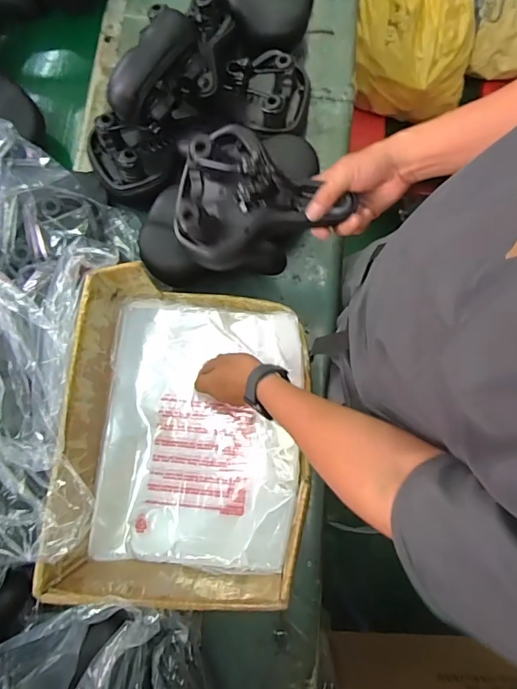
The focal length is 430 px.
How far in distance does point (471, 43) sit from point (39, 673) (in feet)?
6.523

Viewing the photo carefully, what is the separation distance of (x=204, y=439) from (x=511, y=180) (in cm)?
56.4

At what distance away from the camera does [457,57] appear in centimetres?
144.7

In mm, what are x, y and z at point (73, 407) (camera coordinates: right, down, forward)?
(-236, 80, 557)

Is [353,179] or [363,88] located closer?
[353,179]

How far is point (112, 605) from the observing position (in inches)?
18.51

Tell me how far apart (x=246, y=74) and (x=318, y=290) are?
0.413 metres

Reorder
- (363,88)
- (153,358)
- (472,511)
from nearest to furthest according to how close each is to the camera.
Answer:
(472,511) < (153,358) < (363,88)

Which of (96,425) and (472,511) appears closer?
(472,511)

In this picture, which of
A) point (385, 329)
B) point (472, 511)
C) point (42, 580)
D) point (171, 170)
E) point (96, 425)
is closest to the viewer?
point (472, 511)

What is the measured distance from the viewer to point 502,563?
225mm

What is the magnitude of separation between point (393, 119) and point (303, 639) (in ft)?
5.217

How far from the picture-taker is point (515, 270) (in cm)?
22.4

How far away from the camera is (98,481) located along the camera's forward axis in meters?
0.631

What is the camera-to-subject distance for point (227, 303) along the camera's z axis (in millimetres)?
718

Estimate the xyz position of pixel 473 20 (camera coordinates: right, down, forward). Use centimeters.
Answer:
(72.5, -109.0, 144.5)

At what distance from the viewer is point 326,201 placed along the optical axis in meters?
0.530

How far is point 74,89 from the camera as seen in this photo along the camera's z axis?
1.182 metres

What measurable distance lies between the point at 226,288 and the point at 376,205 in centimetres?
33.0

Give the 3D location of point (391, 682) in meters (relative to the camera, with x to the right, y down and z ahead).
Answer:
(0.233, 0.592, 0.757)

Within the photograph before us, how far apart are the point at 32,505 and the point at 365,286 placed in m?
0.455

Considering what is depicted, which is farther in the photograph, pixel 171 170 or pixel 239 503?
pixel 171 170

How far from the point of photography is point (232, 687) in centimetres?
64.7
